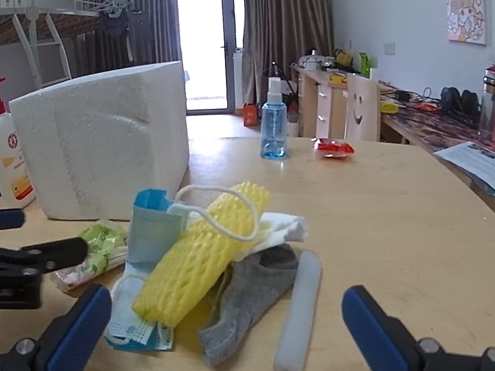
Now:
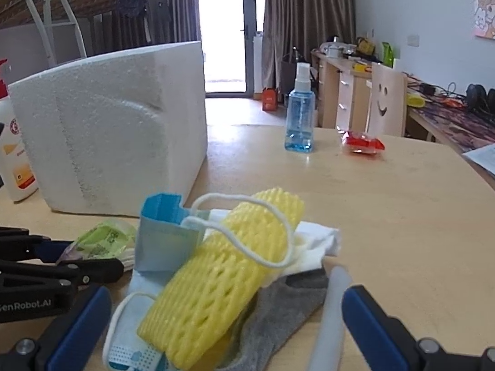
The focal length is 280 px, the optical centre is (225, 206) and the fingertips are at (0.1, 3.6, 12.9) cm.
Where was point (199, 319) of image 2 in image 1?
[182, 281]
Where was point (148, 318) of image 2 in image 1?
[141, 293]
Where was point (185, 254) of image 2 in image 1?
[171, 240]
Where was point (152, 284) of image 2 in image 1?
[143, 272]
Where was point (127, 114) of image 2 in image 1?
[117, 127]
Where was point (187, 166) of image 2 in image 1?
[172, 173]
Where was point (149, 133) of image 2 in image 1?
[137, 143]
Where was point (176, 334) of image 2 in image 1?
[164, 295]
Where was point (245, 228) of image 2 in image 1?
[220, 213]
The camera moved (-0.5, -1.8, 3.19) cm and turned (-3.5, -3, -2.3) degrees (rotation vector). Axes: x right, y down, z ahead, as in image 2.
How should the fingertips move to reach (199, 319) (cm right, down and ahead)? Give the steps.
Match in image 1: (182, 281)
Lens distortion: small
Without the rotation = (182, 281) rotated by (3.5, 3, 2.3) degrees = (195, 261)
Disparity in y = 261 − 319 = -58 px
Pixels from centre = 261 − 206 = 55 px
Depth = (focal length × move down − pixels from centre × move ahead) ÷ disparity = (280 × (-1.8) − 55 × 3.19) ÷ (-58) = (-504 − 175.45) ÷ (-58) = -679.45 ÷ (-58) = 11.7 cm
Right of the camera ≈ -1.2 cm
Down from the camera ≈ 5.0 cm
From the fingertips = (right, down, depth) − fingertips = (-1.2, 5.0, 11.7) − (0.1, 3.6, 12.9) = (-1.3, 1.4, -1.2) cm
Between the fingers? yes
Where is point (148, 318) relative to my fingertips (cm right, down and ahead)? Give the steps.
Match in image 1: (141, 293)
Lens distortion: large, but it mostly cancels out here
Without the rotation = (141, 293) rotated by (3.5, 3, 2.3) degrees = (155, 270)
Disparity in y = 270 − 318 = -48 px
Pixels from centre = 270 − 206 = 64 px
Depth = (focal length × move down − pixels from centre × move ahead) ÷ disparity = (280 × (-1.8) − 64 × 3.19) ÷ (-48) = (-504 − 204.16) ÷ (-48) = -708.16 ÷ (-48) = 14.8 cm
Right of the camera ≈ -4.4 cm
Down from the camera ≈ 6.5 cm
From the fingertips = (right, down, depth) − fingertips = (-4.4, 6.5, 14.8) − (0.1, 3.6, 12.9) = (-4.5, 2.9, 1.9) cm
Between the fingers? no
